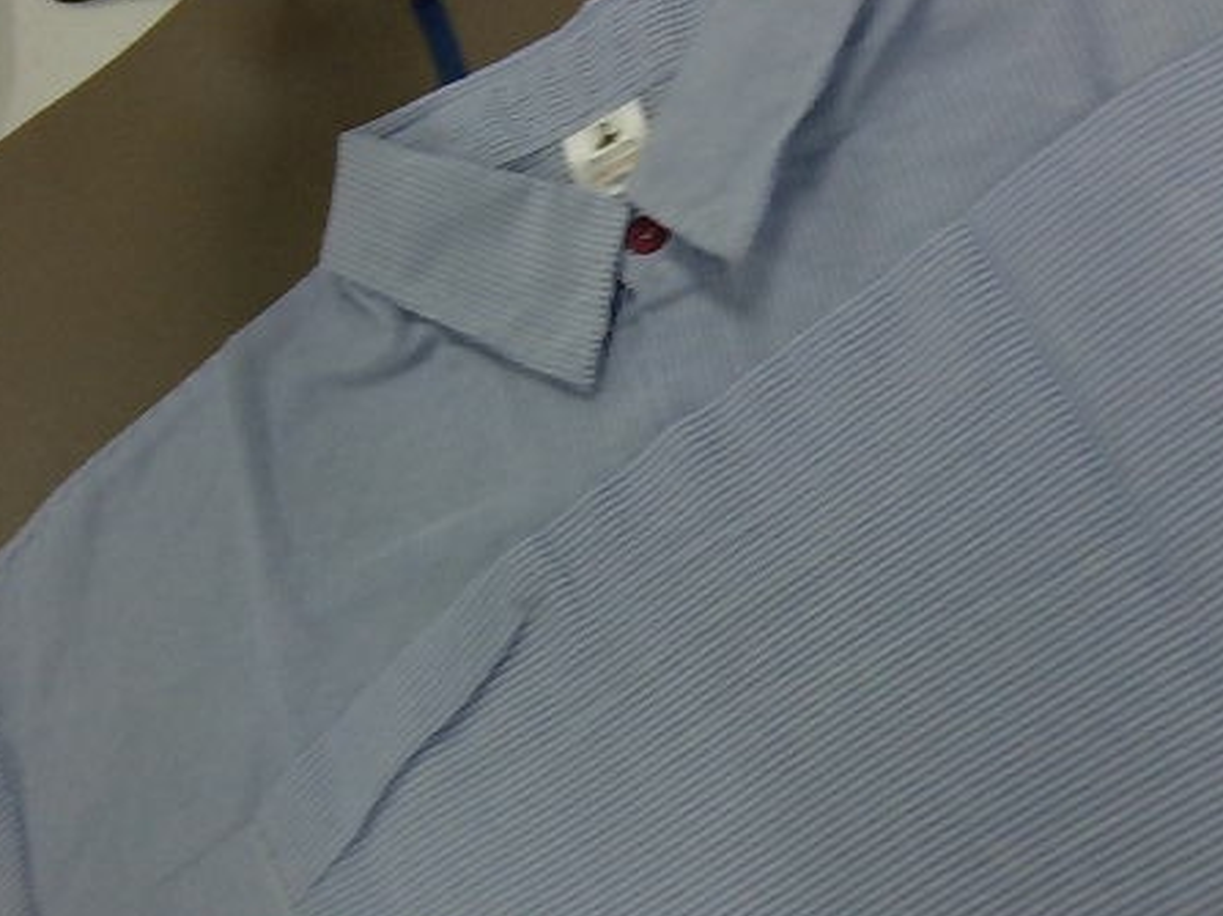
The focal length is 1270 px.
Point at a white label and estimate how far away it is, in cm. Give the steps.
Position in the image: (601, 152)
Opposite edges: (572, 177), (645, 134)
Apparent span = √((645 - 572)² + (177 - 134)²) = 85 px
Real span ≈ 2.5 cm
Depth = focal length · real span / apparent span = 1270 · 2.5 / 85 = 37.4 cm
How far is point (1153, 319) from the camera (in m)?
0.296
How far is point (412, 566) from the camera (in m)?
0.364
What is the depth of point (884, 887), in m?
0.294
